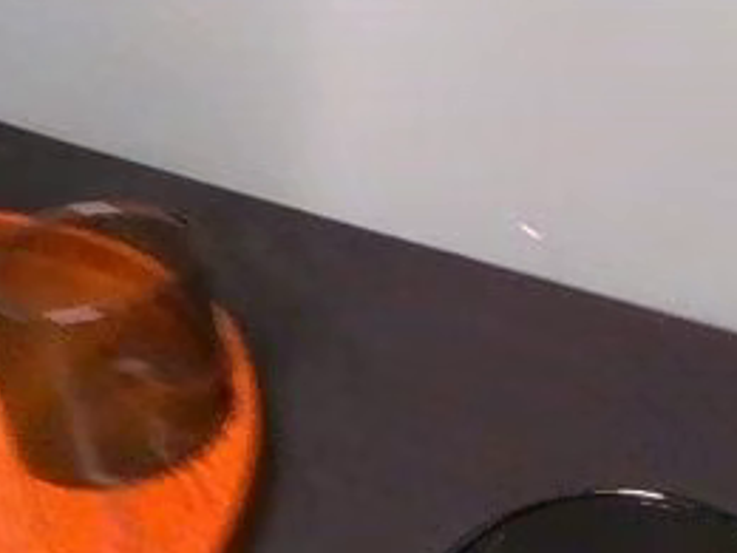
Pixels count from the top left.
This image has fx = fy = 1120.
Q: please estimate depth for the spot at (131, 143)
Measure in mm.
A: 566 millimeters
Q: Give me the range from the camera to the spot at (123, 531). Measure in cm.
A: 31.9 centimeters
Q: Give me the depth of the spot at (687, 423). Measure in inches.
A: 13.3 inches
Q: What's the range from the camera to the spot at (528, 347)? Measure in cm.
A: 38.6 centimeters
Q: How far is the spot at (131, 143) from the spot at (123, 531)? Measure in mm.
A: 284 millimeters
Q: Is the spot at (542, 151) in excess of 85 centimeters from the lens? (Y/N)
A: N
